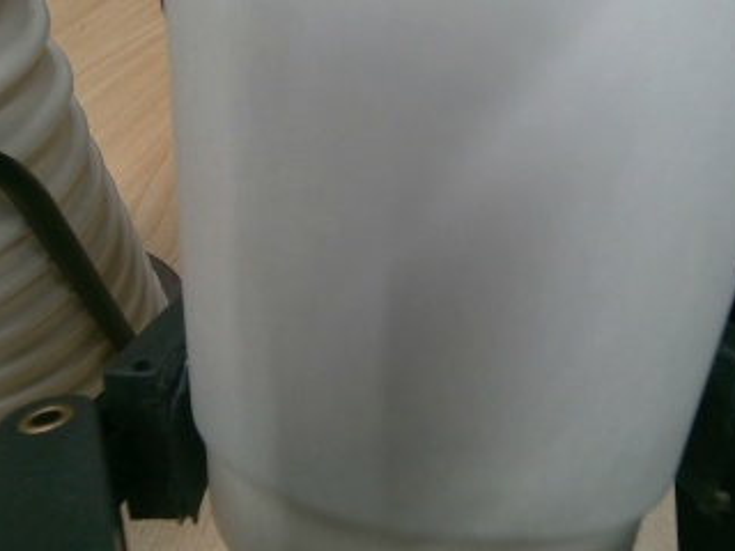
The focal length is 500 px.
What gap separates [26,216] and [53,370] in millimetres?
53

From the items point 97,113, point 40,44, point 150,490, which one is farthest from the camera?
point 97,113

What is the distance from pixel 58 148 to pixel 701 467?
0.132 meters

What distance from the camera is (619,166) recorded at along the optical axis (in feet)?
0.136

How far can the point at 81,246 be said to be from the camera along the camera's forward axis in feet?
0.360

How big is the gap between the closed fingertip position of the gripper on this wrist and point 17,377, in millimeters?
101

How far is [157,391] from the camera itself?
0.065m

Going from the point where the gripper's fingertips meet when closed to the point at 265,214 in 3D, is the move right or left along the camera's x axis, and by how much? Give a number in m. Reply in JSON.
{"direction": "left", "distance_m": 0.021}

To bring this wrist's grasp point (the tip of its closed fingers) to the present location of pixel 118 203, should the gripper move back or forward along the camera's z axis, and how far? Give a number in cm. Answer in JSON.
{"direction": "forward", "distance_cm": 2.8}

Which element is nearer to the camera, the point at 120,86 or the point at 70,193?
the point at 70,193

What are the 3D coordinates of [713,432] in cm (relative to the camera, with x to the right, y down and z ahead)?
(4.9, 2.2, 7.0)

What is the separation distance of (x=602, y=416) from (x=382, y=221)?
0.031 meters

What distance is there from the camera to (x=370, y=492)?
0.056m

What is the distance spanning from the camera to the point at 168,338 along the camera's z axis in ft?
0.244

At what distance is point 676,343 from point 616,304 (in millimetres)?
11

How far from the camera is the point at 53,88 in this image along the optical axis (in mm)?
102

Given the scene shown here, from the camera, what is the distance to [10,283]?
106 millimetres

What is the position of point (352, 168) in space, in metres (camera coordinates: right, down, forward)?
(-0.001, -0.009, 0.044)

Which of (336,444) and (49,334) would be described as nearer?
(336,444)

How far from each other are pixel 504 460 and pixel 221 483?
0.039 metres

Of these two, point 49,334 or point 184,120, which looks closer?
point 184,120

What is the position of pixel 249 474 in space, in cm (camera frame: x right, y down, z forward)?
(-1.5, 2.5, 6.2)

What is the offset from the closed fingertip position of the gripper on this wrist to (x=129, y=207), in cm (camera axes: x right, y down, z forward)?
(-12.5, -3.9, 12.6)

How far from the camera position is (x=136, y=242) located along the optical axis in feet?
0.512

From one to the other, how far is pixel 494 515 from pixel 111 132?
28.4cm

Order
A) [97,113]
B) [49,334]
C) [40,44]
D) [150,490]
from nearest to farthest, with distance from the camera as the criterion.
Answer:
[150,490], [40,44], [49,334], [97,113]

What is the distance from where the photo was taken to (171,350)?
0.071 meters
